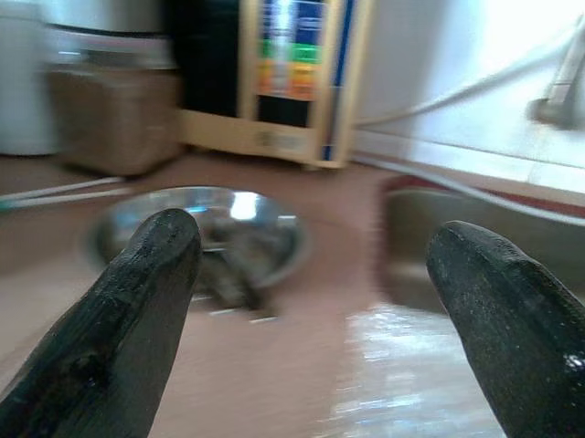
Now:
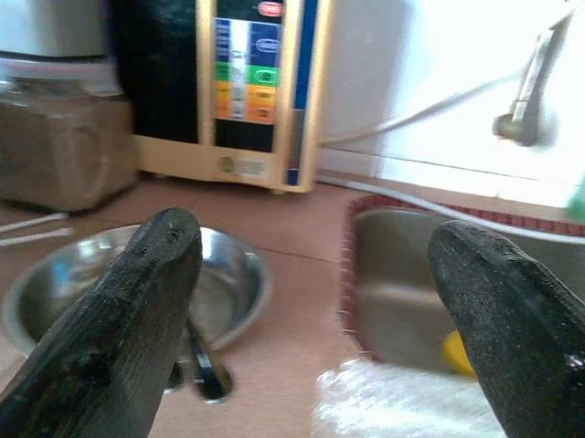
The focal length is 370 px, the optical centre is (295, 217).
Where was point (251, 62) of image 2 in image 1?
[292, 40]
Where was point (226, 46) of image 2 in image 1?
[268, 24]
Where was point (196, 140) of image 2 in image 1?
[237, 115]
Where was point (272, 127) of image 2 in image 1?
[310, 103]
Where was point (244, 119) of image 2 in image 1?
[283, 96]
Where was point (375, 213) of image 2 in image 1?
[405, 193]
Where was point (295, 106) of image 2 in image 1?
[333, 83]
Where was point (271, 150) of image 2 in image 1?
[307, 125]
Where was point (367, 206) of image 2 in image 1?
[398, 186]
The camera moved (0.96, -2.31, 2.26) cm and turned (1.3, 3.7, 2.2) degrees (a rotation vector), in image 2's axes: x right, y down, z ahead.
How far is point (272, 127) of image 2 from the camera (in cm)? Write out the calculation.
Match in image 1: (310, 103)
Lens distortion: small
Without the rotation = (310, 103) rotated by (-1.3, -3.7, -2.2) degrees = (282, 112)
Parallax in y = 112 - 127 = -15 px
Pixels from centre = 112 - 217 = -105 px
Depth = (focal length * move down - pixels from centre * move ahead) / parallax = (370 * (-2.31) - (-105) * 2.26) / (-15) = (-854.7 - (-237.3)) / (-15) = -617.4 / (-15) = 41.2 cm
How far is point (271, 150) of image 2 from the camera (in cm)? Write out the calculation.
Match in image 1: (307, 125)
Lens distortion: small
Without the rotation = (307, 125) rotated by (-1.3, -3.7, -2.2) degrees = (280, 134)
Parallax in y = 134 - 150 = -16 px
Pixels from centre = 134 - 217 = -83 px
Depth = (focal length * move down - pixels from centre * move ahead) / parallax = (370 * (-2.31) - (-83) * 2.26) / (-16) = (-854.7 - (-187.58)) / (-16) = -667.12 / (-16) = 41.7 cm
